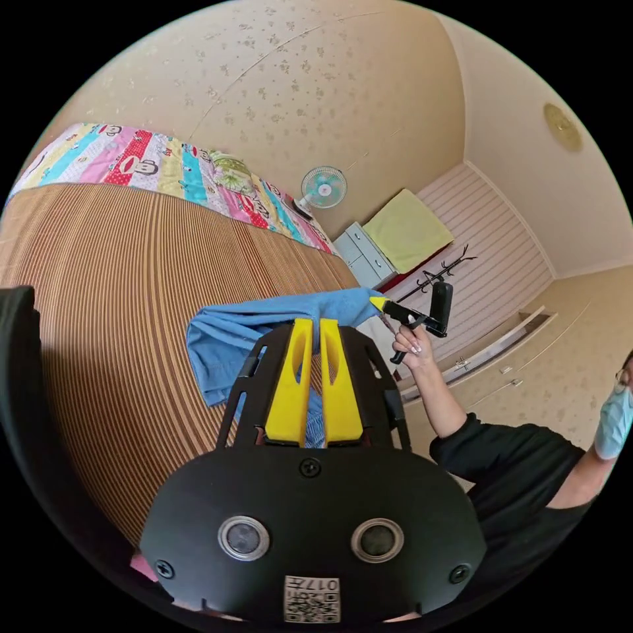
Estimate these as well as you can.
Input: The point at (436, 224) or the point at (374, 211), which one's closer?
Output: point at (436, 224)
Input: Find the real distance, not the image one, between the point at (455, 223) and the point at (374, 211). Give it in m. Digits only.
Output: 1.31
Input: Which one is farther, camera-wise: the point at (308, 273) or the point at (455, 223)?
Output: point at (455, 223)
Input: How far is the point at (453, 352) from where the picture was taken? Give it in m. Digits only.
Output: 2.42
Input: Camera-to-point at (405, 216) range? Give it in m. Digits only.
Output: 2.19
